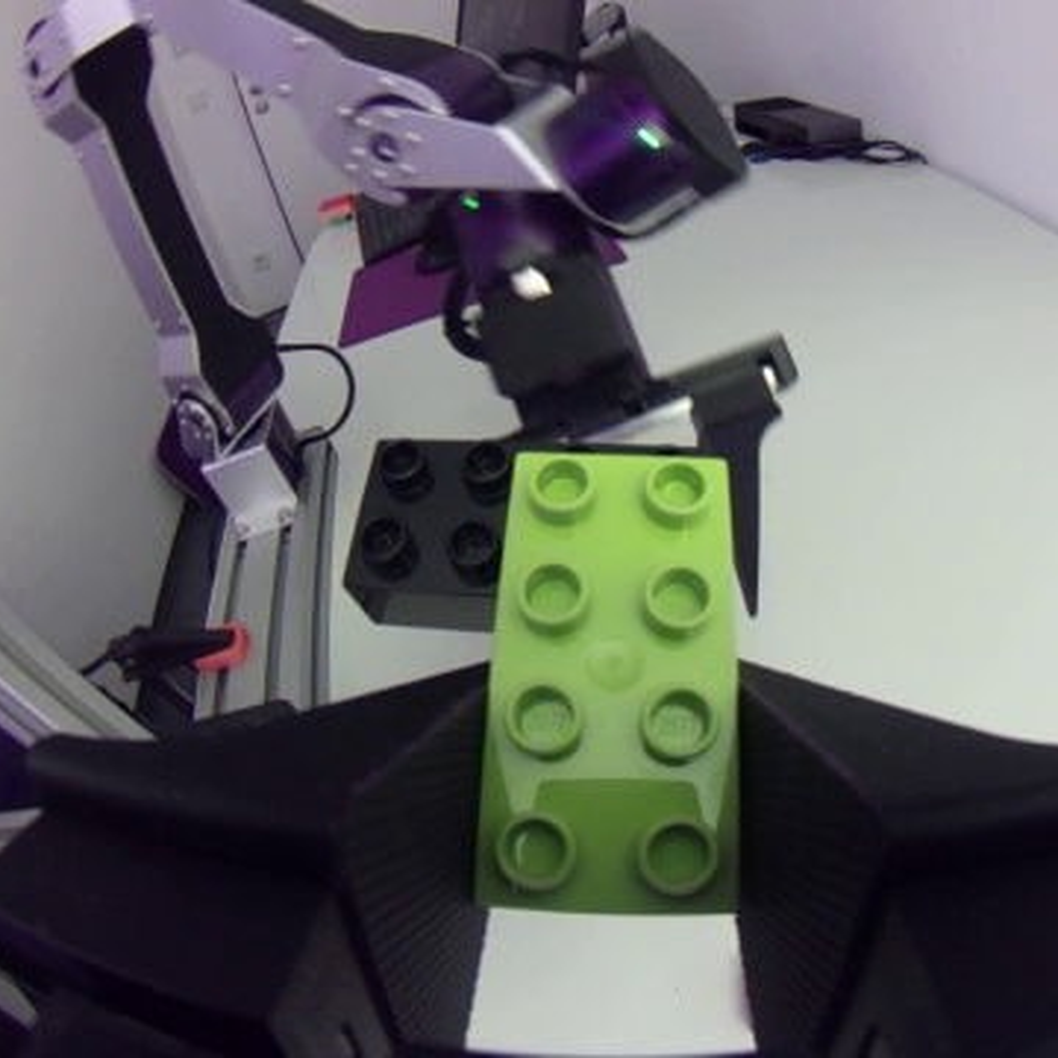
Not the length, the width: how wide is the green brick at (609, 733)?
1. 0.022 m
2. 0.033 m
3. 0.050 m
2
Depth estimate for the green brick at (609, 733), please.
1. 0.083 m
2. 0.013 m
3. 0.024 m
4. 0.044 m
1
